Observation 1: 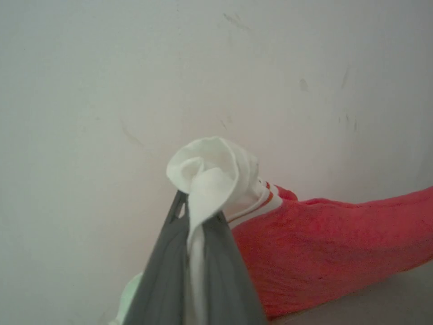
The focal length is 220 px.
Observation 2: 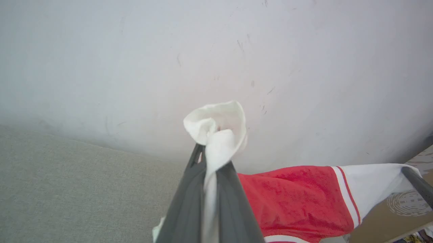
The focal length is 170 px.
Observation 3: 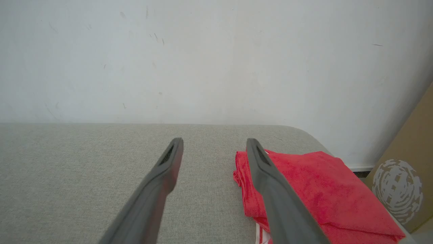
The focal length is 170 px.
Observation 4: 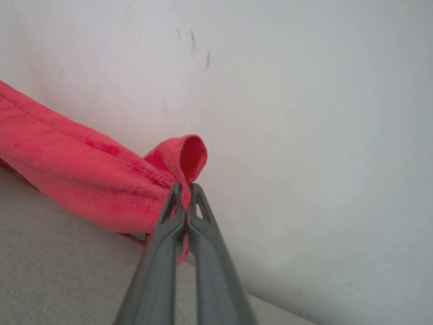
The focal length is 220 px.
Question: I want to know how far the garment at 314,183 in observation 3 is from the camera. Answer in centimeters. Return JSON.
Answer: {"value_cm": 24}

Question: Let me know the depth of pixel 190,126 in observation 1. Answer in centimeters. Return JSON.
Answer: {"value_cm": 23}

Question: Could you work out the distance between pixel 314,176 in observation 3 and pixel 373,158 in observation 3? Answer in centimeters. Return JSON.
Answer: {"value_cm": 73}

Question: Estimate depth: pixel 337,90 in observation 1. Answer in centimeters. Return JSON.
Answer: {"value_cm": 28}

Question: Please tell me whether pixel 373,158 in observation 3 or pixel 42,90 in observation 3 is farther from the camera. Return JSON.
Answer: {"value": "pixel 373,158 in observation 3"}

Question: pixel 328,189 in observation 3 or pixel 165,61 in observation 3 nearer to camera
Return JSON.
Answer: {"value": "pixel 328,189 in observation 3"}

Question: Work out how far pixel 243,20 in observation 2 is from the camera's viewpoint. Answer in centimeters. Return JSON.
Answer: {"value_cm": 37}

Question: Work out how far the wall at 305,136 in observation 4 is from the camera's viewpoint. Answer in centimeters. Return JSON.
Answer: {"value_cm": 23}

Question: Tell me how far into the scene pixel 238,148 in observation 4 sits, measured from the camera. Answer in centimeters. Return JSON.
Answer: {"value_cm": 25}

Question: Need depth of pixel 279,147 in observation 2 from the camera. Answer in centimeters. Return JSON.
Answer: {"value_cm": 63}

